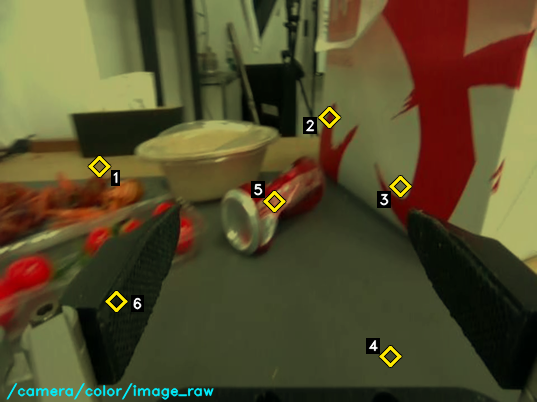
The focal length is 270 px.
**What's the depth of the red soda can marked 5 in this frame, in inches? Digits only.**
11.9

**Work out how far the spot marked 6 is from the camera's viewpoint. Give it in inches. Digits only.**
2.8

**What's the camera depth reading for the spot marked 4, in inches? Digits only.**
7.6

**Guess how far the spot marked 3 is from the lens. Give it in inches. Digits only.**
12.0

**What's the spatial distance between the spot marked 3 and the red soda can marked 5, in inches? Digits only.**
5.6

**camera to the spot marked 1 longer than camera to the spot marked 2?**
yes

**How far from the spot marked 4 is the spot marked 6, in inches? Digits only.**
7.4

